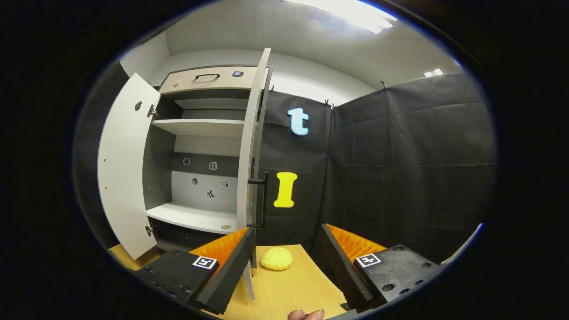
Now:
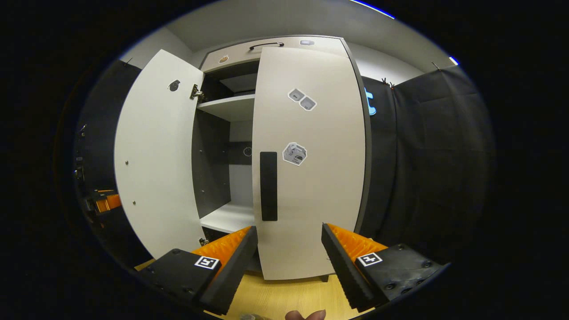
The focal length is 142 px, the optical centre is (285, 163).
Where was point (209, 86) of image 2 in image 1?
[163, 104]
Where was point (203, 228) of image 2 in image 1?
[149, 218]
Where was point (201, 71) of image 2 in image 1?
[159, 92]
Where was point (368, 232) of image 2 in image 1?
[302, 240]
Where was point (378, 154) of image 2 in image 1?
[307, 169]
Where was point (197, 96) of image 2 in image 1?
[152, 114]
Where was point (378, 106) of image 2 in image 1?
[312, 127]
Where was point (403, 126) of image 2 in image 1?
[335, 145]
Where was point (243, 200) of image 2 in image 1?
[184, 201]
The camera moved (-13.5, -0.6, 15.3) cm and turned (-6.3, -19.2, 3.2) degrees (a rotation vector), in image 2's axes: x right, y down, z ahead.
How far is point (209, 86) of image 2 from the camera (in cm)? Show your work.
Match in image 1: (163, 104)
Lens distortion: too large to triangulate
Estimated depth: about 39.0 cm
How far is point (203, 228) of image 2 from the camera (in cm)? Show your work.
Match in image 1: (149, 218)
Lens distortion: too large to triangulate
Estimated depth: about 38.7 cm
